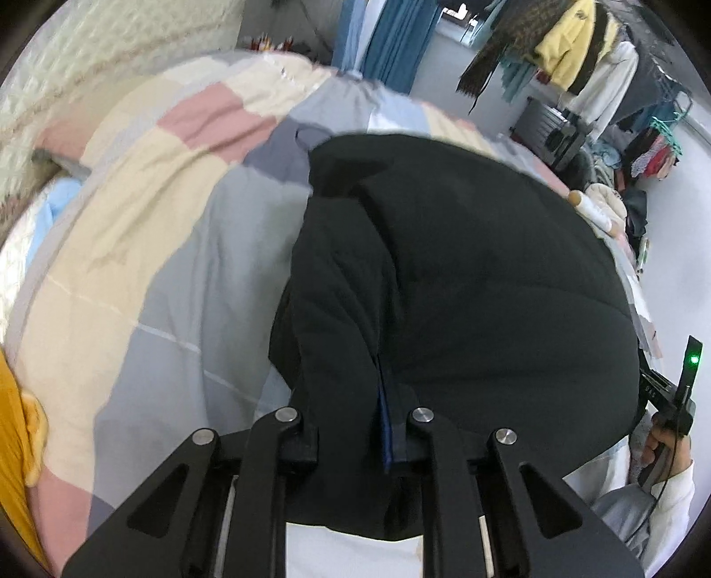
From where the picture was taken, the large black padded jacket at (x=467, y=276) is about 128 mm away.
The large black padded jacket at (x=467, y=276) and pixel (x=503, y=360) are 46 mm apart.
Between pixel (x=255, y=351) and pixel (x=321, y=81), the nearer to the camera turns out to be pixel (x=255, y=351).
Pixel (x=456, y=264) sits 130 mm from the camera.
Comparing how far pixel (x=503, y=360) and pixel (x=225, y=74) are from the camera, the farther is pixel (x=225, y=74).
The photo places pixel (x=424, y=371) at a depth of 110 mm.
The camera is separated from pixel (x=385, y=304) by 119 mm.
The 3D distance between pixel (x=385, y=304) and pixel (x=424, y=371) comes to 34 mm.
